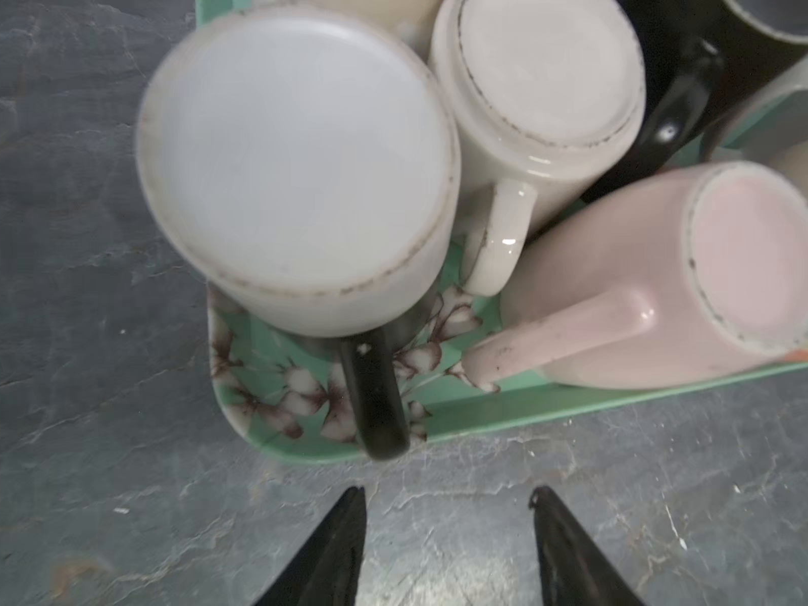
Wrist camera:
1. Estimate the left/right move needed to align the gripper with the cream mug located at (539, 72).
Right 3.2 cm
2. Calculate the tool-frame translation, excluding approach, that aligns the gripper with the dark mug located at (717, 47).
Right 10.3 cm / up 11.3 cm
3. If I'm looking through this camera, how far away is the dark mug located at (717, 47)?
12.7 cm
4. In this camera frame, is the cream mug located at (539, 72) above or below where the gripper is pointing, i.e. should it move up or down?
Up
